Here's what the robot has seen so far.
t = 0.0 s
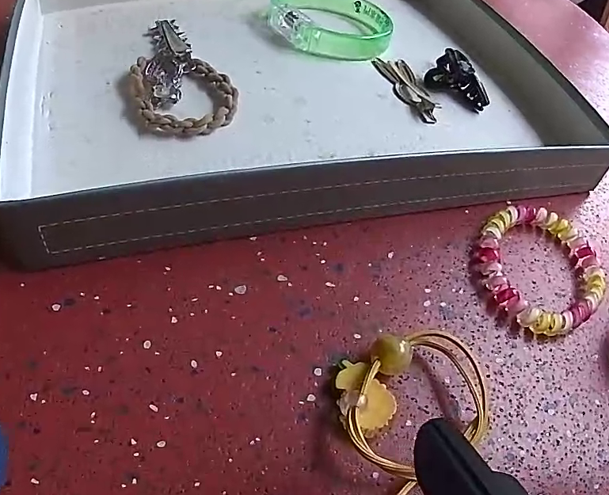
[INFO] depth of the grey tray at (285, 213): 17.4 cm
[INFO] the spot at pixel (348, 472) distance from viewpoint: 13.5 cm
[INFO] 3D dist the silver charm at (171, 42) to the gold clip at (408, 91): 12.7 cm
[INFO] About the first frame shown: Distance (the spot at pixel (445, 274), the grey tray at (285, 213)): 6.8 cm
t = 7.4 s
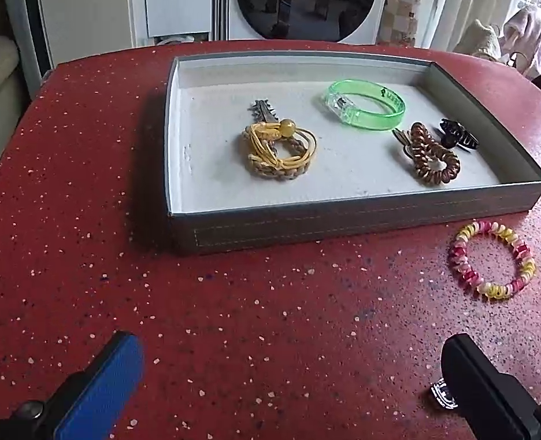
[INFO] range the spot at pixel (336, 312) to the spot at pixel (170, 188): 11.6 cm
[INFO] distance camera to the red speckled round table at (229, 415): 14.8 cm
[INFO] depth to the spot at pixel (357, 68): 35.5 cm
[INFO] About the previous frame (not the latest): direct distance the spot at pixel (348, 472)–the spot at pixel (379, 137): 14.9 cm
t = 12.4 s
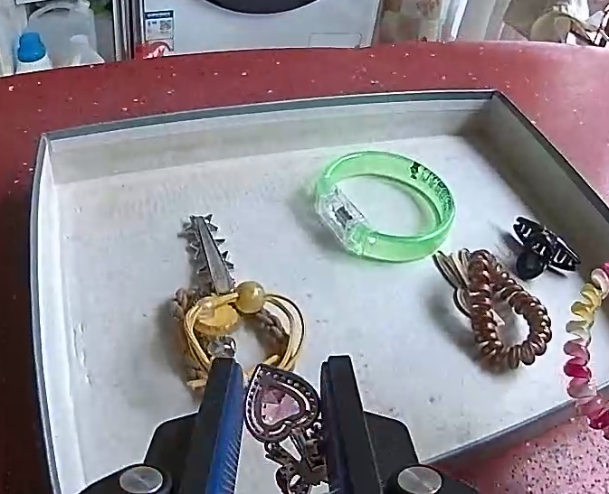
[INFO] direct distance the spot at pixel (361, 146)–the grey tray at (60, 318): 20.6 cm
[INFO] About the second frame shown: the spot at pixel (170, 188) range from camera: 19.9 cm
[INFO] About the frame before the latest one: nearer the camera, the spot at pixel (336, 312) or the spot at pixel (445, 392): The spot at pixel (445, 392)
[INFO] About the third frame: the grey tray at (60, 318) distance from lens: 23.2 cm
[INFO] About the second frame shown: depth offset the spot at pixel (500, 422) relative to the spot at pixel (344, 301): -13.0 cm
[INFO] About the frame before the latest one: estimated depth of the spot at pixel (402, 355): 17.0 cm
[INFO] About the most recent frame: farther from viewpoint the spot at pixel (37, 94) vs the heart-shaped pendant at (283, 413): The spot at pixel (37, 94)
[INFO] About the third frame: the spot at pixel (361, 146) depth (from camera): 34.4 cm
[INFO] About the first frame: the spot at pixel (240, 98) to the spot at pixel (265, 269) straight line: 9.4 cm
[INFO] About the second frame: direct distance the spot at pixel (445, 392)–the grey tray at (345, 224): 11.3 cm
